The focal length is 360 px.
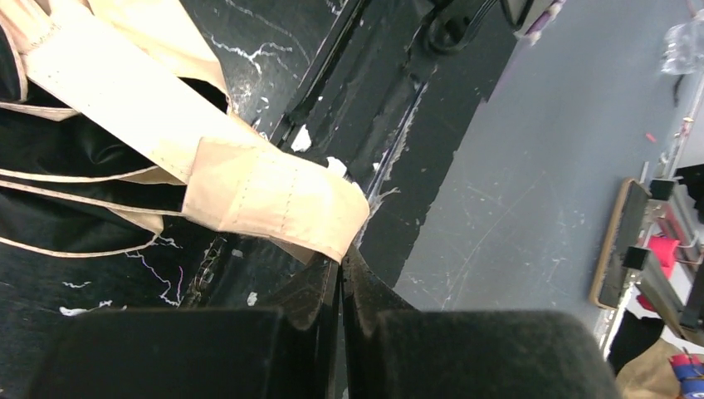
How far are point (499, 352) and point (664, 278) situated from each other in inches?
28.56

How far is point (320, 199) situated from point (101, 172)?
0.089 m

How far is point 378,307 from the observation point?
0.079 meters

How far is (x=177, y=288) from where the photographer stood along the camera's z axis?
17.7cm

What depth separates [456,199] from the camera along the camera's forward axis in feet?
0.922

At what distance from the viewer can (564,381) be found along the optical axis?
1.17 inches

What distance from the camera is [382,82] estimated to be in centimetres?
22.7

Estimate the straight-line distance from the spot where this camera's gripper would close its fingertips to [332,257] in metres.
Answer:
0.030

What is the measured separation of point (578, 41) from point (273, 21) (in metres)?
0.317

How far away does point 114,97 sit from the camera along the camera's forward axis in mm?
115

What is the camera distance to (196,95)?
0.123 meters

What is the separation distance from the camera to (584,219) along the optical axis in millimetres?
414

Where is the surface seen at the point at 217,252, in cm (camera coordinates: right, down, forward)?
(-6.6, 2.5, 18.5)

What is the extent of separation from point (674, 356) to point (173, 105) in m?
0.860

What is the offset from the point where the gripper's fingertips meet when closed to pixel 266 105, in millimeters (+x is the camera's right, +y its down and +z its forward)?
(-39, -68, 38)

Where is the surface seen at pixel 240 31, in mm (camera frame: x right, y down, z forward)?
(-52, -84, 175)

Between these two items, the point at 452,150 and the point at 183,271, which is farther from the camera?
the point at 452,150

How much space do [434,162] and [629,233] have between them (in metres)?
0.392

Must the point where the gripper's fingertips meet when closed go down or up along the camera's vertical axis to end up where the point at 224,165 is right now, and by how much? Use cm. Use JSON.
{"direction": "up", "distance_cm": 3.0}

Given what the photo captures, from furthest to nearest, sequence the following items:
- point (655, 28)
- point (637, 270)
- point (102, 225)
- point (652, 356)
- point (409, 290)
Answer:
1. point (652, 356)
2. point (637, 270)
3. point (655, 28)
4. point (409, 290)
5. point (102, 225)

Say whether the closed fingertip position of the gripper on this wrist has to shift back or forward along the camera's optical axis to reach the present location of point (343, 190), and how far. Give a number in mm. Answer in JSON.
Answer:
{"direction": "back", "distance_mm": 22}

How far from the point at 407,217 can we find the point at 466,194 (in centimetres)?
6.5

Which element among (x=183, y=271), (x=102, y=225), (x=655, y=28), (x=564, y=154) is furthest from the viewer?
(x=655, y=28)

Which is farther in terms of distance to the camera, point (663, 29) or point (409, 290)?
point (663, 29)

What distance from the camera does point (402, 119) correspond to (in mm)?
239

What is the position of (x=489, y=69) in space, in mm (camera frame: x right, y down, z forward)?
(112, -104, 279)

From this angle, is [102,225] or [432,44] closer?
[102,225]
